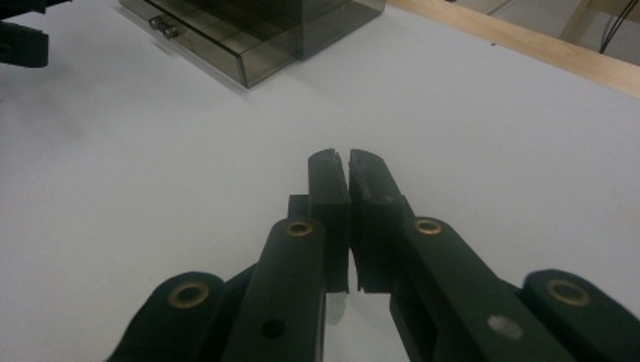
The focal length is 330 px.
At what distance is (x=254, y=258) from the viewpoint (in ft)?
0.602

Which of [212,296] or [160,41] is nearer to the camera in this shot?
[212,296]

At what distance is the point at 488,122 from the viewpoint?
0.254 metres

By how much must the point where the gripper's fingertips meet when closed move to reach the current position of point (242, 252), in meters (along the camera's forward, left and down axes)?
(0.074, 0.053, 0.034)

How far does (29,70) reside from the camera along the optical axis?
298mm

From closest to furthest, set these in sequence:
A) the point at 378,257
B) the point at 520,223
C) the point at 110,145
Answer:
the point at 378,257 < the point at 520,223 < the point at 110,145

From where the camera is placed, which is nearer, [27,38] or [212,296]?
[212,296]

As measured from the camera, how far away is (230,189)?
0.214 meters

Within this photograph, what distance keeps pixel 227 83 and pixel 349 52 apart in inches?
4.74

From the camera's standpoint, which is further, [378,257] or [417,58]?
[417,58]

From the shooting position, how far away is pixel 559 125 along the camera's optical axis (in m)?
0.252

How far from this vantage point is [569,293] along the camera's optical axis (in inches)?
2.22

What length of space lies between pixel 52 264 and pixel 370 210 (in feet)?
0.638

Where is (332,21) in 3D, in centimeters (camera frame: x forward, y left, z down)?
(30.4, -1.2, -14.8)

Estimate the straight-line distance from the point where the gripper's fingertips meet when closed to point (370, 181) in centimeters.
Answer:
2.4

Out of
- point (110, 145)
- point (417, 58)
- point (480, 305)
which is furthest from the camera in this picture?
point (417, 58)

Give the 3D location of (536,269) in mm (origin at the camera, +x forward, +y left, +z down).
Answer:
(182, -121, 49)

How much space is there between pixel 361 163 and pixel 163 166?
6.86 inches

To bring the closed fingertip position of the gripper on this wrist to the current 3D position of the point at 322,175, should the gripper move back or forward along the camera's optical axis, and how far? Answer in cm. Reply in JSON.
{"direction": "back", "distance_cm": 1.7}

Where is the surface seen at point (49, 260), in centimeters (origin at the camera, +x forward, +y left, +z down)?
(18.3, 15.2, 4.5)

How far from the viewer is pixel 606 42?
1.185 metres

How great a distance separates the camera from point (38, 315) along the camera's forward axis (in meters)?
0.164

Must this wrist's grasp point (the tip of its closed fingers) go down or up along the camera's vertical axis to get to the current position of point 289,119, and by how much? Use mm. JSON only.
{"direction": "up", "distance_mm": 54}

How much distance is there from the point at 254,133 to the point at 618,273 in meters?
0.240

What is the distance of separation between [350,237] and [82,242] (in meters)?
0.179

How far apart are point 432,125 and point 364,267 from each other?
0.195 meters

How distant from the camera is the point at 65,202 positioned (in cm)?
20.7
